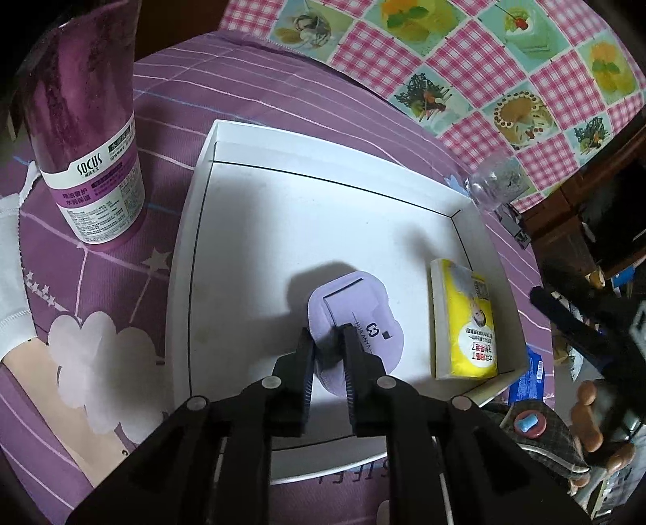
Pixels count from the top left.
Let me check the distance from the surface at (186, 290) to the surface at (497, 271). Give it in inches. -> Between the surface at (186, 290) and the surface at (497, 271), the distance is 10.9 inches.
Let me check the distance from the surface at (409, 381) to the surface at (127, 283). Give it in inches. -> Between the surface at (409, 381) and the surface at (127, 283), the distance is 7.4 inches.
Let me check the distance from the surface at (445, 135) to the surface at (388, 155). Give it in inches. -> Between the surface at (445, 135) and the surface at (388, 155), the distance is 8.9 inches.
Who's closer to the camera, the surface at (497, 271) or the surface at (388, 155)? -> In this photo, of the surface at (497, 271) and the surface at (388, 155), the one closer to the camera is the surface at (497, 271).
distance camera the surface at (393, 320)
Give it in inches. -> The camera depth at the surface at (393, 320) is 5.5 inches.
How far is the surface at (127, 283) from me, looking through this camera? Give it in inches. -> From where the picture was taken, the surface at (127, 283) is about 4.1 inches away.
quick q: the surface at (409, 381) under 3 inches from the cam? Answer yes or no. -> No.
